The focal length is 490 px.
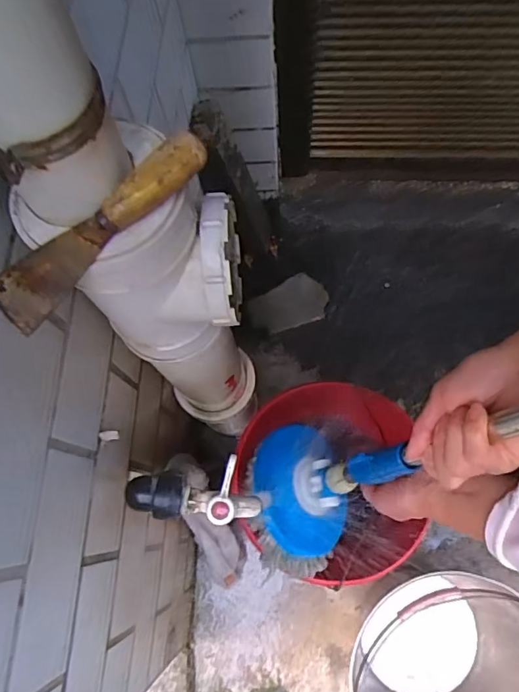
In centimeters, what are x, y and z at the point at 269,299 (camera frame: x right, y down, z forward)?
(2.3, -10.9, 114.0)

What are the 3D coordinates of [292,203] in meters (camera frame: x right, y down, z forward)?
(0.087, -0.370, 1.269)

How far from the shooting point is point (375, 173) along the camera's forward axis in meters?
1.282

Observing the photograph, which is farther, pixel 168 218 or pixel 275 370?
pixel 275 370

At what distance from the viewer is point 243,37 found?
33.59 inches

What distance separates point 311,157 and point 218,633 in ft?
3.726

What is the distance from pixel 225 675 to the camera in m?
1.010

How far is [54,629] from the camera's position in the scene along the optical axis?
439mm

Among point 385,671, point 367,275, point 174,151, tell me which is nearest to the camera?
point 174,151

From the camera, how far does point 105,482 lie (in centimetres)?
54.8

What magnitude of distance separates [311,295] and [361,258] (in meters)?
0.182

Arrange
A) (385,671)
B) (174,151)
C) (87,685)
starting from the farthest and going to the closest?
(385,671) > (87,685) > (174,151)

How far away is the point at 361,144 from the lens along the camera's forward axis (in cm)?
121.7

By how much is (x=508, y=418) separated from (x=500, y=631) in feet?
2.542

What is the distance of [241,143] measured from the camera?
1.085 meters

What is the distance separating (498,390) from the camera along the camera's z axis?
12.90 inches

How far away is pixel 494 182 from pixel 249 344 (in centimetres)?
76.9

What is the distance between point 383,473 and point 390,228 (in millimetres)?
942

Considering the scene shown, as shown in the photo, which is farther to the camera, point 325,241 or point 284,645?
point 325,241

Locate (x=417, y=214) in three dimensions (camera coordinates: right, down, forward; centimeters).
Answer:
(41.2, -34.1, 126.5)

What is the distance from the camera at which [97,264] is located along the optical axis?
0.319m

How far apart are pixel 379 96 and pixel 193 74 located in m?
0.437

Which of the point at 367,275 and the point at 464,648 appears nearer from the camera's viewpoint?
the point at 464,648
